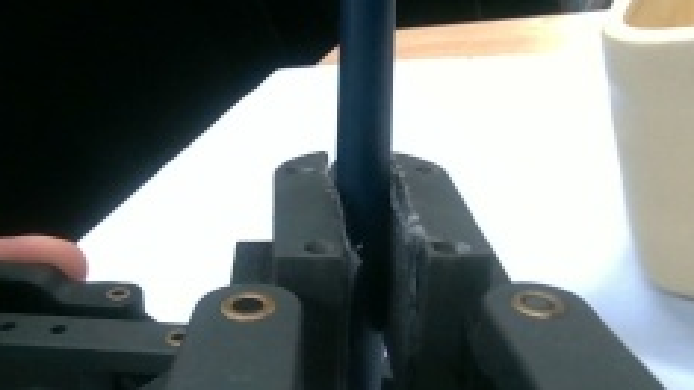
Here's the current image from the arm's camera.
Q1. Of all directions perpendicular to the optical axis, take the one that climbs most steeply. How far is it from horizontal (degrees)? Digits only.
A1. 58

